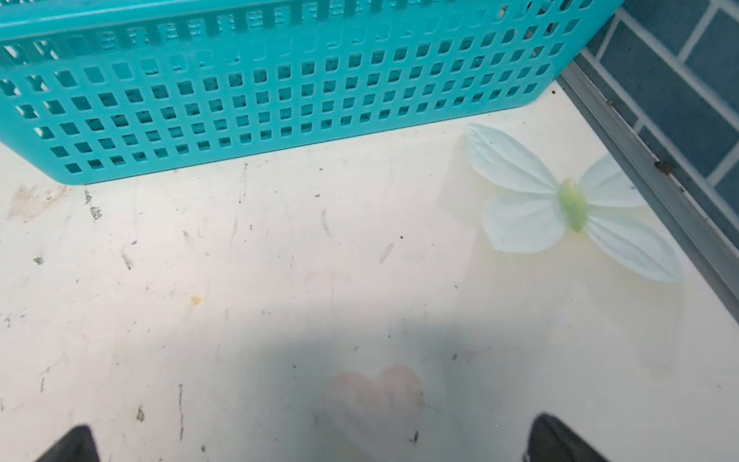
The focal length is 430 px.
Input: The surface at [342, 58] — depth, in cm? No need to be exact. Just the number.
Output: 19
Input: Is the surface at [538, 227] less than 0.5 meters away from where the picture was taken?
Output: yes
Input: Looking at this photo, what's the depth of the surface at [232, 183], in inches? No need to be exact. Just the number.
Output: 9
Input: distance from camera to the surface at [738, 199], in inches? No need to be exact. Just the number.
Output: 11
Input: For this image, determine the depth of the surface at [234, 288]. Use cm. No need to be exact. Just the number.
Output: 19
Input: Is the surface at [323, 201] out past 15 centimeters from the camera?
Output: yes
